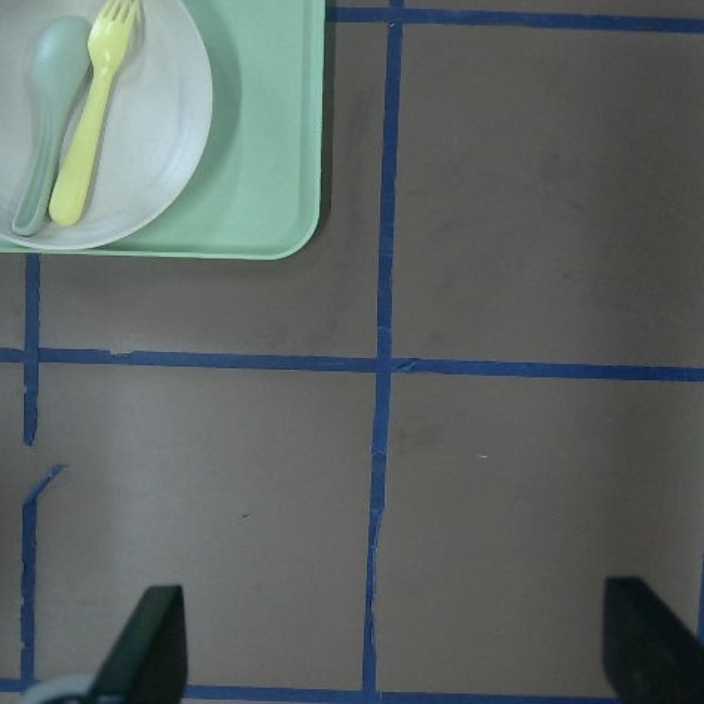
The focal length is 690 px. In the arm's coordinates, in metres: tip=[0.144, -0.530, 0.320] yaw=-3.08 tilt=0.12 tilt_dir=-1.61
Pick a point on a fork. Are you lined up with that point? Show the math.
Fork: at (109, 39)
Spot straight below the gripper: (355, 437)
Offset right in the image ≈ -0.156 m
Offset up in the image ≈ 0.269 m
Image right, in the arm's axes = (cos(yaw), sin(yaw)) = (cos(-3.08), sin(-3.08)) = (-0.998, -0.062)
Image up, in the arm's axes = (-sin(yaw), cos(yaw)) = (0.062, -0.998)
Move = offset right * image right + offset up * image up = -0.156 * (-0.998, -0.062) + 0.269 * (0.062, -0.998) = (0.172, -0.259) m
Target = tip + move = (0.144, -0.530) + (0.172, -0.259) = (0.316, -0.789) m
Distance to move = sqrt(0.172^2 + (-0.259)^2) = 0.311 m
Lined up (within 0.02 m)? 0.311 >= 0.02, so no
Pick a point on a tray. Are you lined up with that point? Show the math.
Tray: at (248, 205)
Spot straight below the gripper: (355, 437)
Offset right in the image ≈ -0.070 m
Offset up in the image ≈ 0.163 m
Image right, in the arm's axes = (cos(yaw), sin(yaw)) = (cos(-3.08), sin(-3.08)) = (-0.998, -0.062)
Image up, in the arm's axes = (-sin(yaw), cos(yaw)) = (0.062, -0.998)
Move = offset right * image right + offset up * image up = -0.070 * (-0.998, -0.062) + 0.163 * (0.062, -0.998) = (0.080, -0.158) m
Target = tip + move = (0.144, -0.530) + (0.080, -0.158) = (0.224, -0.688) m
Distance to move = sqrt(0.080^2 + (-0.158)^2) = 0.177 m
Lined up (within 0.02 m)? 0.177 >= 0.02, so no
